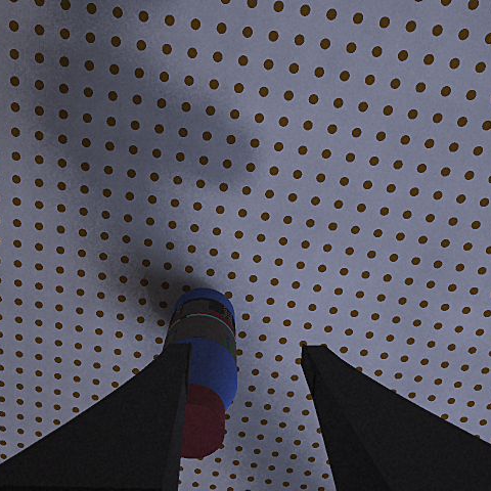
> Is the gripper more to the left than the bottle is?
No
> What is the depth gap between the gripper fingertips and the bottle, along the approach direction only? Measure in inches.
2.1 inches
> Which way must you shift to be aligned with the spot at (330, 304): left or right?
Right
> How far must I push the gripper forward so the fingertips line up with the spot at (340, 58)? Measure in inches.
5.1 inches
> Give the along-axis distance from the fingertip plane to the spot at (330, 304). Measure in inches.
5.2 inches
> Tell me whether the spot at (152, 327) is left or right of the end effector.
Left
